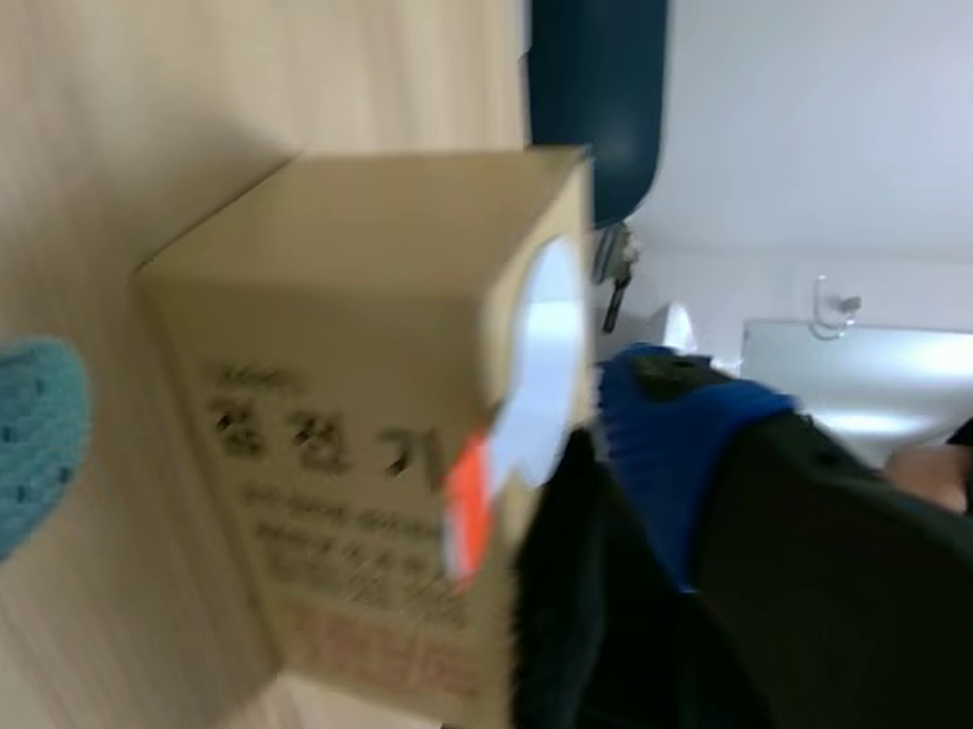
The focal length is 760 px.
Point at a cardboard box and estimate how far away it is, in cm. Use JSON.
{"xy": [337, 316], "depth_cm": 18.3}
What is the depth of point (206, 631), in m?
0.27
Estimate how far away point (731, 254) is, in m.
2.61
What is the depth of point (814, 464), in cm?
8.2
